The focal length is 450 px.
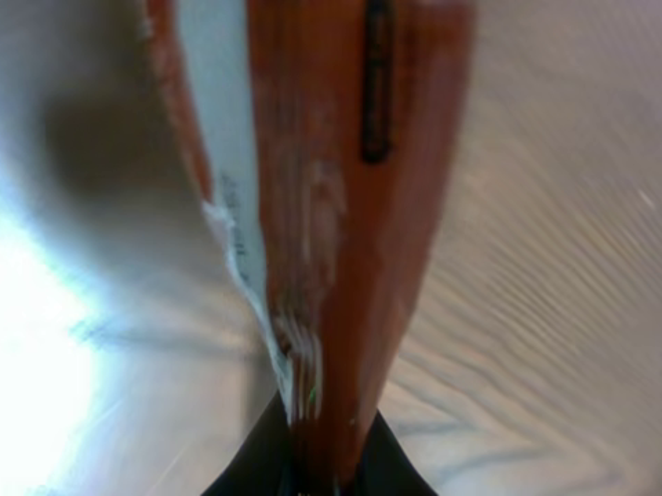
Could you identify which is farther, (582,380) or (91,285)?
(582,380)

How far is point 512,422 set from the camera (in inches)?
8.85

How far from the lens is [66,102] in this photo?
0.093 metres

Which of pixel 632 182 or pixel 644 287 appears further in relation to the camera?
pixel 644 287

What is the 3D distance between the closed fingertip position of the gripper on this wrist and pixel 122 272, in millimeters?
58

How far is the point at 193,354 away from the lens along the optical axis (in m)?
0.131

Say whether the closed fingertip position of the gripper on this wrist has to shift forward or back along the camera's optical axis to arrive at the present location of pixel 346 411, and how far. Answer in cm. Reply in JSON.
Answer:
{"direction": "back", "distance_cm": 1.8}

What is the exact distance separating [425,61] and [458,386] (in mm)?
133

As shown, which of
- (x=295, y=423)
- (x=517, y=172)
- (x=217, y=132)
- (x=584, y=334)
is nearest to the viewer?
(x=295, y=423)

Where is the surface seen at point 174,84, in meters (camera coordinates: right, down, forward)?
(-0.035, -0.037, 0.099)

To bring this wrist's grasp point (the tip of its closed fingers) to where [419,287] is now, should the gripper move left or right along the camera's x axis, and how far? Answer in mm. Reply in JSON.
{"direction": "right", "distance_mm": 36}

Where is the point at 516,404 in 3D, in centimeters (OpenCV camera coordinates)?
(9.0, 7.6, 22.0)

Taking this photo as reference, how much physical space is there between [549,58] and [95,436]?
18.2 centimetres

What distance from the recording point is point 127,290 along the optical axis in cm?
11.5

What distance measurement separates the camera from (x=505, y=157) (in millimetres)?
154

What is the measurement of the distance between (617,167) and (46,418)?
217mm

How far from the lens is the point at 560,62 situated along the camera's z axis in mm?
148

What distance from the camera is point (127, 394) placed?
4.97 inches

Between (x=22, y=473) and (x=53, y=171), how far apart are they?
88 mm

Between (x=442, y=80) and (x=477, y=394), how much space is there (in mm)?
139

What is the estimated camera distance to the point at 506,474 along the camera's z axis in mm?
244

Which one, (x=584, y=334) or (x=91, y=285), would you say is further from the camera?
(x=584, y=334)

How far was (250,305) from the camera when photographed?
133 millimetres

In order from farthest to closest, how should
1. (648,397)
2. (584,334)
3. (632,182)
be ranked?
(648,397)
(584,334)
(632,182)

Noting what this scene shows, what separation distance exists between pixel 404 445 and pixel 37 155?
0.174 meters

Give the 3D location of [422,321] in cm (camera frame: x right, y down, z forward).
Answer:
(3.4, 2.7, 16.7)

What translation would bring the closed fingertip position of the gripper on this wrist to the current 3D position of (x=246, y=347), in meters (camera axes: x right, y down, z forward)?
(-0.022, -0.003, 0.043)
